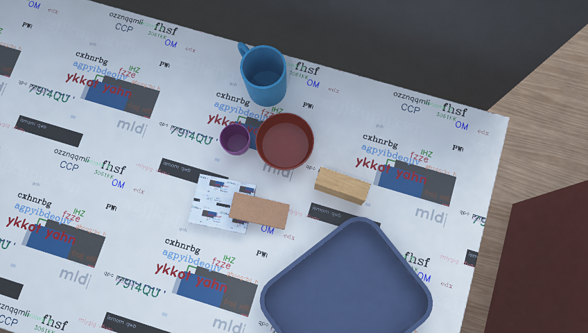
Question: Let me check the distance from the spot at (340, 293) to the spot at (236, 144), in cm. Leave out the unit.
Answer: 34.0

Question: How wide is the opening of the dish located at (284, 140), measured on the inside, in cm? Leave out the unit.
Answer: 10.5

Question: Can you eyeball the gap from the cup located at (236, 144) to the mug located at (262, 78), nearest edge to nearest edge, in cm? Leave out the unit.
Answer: 6.0

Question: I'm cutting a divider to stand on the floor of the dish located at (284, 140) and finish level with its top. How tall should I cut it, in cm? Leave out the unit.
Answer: 3.3

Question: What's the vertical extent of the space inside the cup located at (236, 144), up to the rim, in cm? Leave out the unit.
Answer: 4.7

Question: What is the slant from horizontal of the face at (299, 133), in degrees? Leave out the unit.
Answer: 1

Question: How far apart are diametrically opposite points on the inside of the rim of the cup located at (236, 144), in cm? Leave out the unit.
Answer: 5.2

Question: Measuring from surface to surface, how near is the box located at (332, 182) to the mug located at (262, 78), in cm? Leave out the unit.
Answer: 15.9

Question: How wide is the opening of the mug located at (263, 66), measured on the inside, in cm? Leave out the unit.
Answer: 7.4

